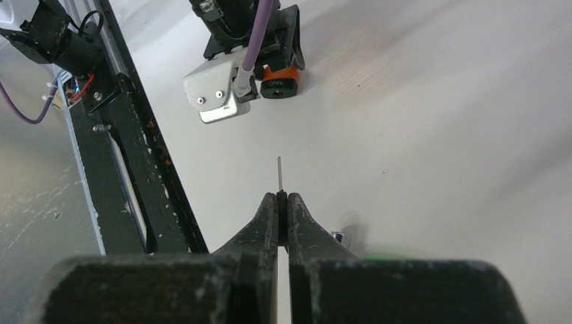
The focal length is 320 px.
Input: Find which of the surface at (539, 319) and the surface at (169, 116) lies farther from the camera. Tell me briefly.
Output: The surface at (169, 116) is farther.
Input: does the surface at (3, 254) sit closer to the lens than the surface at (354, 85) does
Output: No
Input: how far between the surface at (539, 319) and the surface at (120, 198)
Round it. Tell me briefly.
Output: That's roughly 0.50 m.
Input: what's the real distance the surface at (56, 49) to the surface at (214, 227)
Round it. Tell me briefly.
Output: Roughly 0.38 m in a straight line.
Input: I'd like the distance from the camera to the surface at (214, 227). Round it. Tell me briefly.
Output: Looks like 0.40 m.
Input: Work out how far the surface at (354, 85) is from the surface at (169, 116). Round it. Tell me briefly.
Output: Just about 0.27 m.
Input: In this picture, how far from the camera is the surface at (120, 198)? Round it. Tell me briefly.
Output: About 0.46 m.
